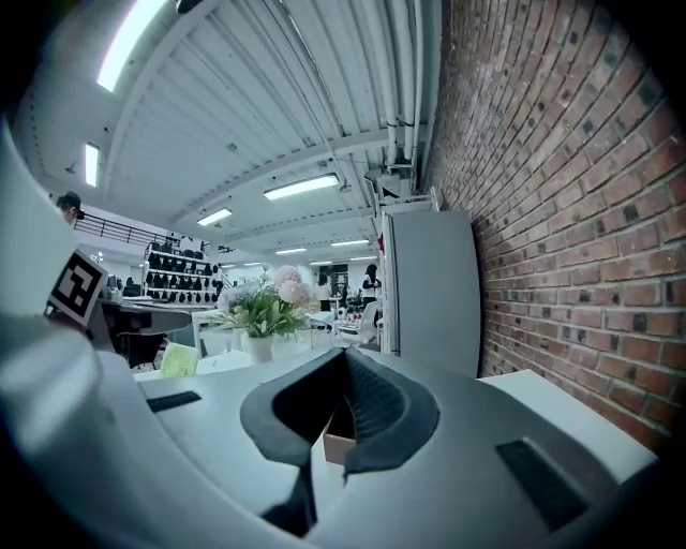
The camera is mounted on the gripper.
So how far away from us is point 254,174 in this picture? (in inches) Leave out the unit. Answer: 83.2
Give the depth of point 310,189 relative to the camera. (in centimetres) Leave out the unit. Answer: 218.6
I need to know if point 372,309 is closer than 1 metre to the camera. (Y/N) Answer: N
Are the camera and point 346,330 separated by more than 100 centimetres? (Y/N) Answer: Y
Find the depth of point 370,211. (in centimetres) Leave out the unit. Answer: 349.1
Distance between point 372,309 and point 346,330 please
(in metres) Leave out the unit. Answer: 0.434
